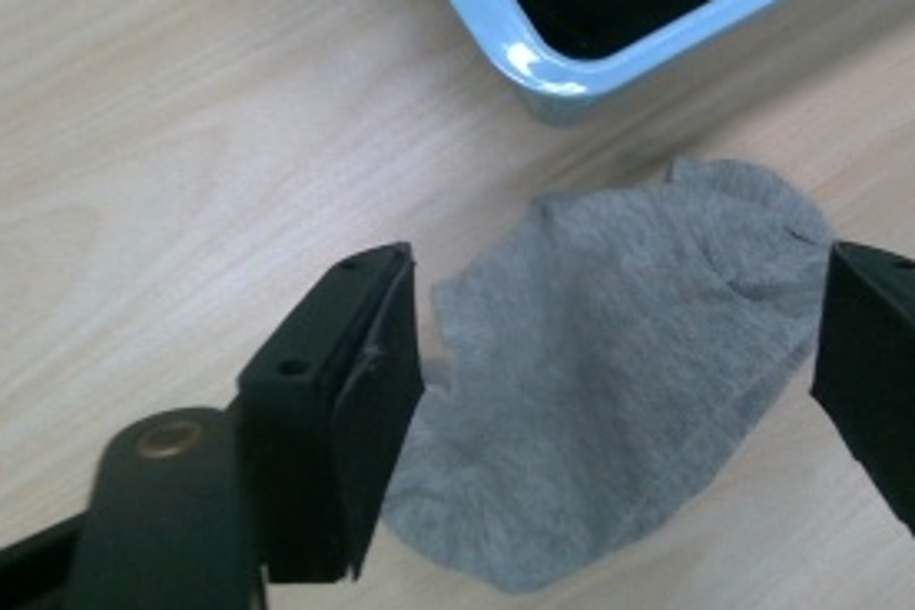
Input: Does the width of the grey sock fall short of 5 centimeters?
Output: no
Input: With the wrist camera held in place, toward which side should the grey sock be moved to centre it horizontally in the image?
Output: left
